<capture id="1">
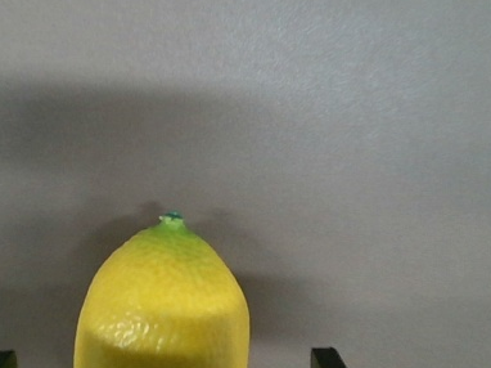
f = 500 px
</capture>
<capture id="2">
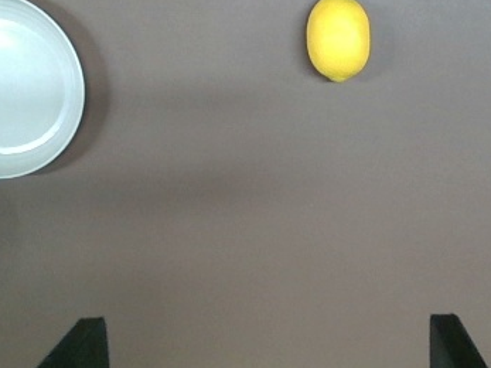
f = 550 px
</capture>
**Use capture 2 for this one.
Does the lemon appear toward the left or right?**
Right.

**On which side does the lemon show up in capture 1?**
Left.

